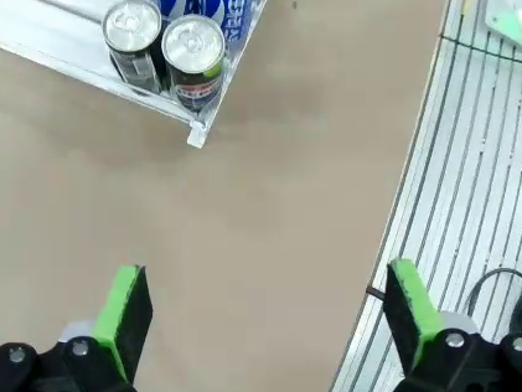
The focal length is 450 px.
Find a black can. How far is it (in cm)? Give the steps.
Pixel: (194, 41)
Opposite edges: (166, 63), (222, 63)
Apparent size = 222 - 166 = 56 px
Actual size ≈ 4.6 cm
Depth = focal length · actual size / apparent size = 450 · 4.6 / 56 = 37.0 cm
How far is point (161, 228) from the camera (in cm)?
43.9
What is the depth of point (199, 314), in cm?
42.4
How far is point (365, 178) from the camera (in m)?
0.484
